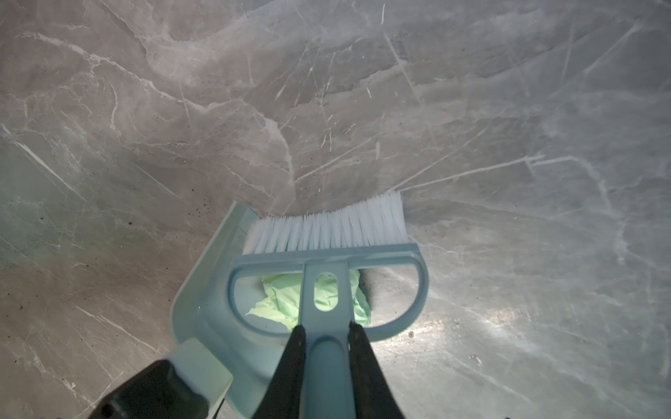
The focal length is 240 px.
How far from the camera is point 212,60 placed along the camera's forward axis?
196 millimetres

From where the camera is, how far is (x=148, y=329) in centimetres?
23.3

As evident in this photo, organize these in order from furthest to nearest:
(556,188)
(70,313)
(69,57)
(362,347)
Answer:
(70,313), (69,57), (556,188), (362,347)

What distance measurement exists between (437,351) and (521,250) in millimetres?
80

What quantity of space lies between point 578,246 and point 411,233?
0.09 m

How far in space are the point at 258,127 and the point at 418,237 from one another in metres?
0.14

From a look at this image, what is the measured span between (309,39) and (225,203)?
0.14m

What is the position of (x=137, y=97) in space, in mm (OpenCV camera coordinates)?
(-179, -93, 222)

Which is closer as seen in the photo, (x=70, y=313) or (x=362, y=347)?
(x=362, y=347)

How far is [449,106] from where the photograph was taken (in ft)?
0.48

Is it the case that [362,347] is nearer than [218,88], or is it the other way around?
[362,347]

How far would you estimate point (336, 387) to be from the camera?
0.208 ft

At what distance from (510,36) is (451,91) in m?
0.04

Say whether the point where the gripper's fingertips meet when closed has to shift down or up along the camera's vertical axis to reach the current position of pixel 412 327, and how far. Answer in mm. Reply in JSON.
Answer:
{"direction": "down", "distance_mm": 28}

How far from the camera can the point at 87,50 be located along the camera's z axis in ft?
0.78

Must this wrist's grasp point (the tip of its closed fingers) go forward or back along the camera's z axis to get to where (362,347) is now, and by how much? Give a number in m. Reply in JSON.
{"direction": "back", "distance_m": 0.024}

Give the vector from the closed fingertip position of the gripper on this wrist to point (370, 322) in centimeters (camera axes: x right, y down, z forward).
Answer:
(3.2, 2.9, 7.3)

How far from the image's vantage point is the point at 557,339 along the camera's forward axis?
137 mm

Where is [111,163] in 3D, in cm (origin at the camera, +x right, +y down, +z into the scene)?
(-21.6, -3.7, 23.6)

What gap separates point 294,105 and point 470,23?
0.12 meters

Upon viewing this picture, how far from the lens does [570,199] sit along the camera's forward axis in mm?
132

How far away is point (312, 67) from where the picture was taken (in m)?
0.17

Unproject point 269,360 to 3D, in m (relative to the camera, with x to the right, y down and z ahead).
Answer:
(-0.047, 0.122, 0.194)

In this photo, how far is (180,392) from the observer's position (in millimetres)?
95

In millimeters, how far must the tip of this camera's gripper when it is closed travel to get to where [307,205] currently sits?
98

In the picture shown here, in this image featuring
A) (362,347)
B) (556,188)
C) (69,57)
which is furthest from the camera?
(69,57)
